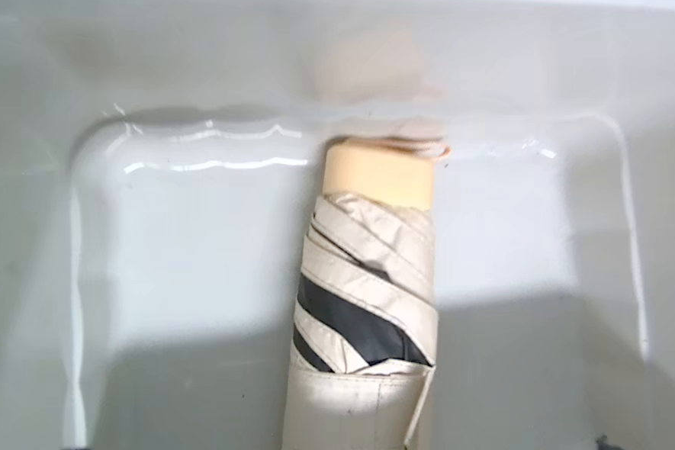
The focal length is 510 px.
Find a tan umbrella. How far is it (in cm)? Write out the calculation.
Pixel: (361, 358)
Edges: (292, 333), (435, 347)
Apparent size = sqrt((435 - 292)^2 + (347 - 333)^2) = 144 px
True size: about 6.4 cm
Depth = focal length * true size / apparent size = 510 * 6.4 / 144 = 22.7 cm
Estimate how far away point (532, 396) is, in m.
0.276
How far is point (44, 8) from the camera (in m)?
0.110
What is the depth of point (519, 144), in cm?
28.2
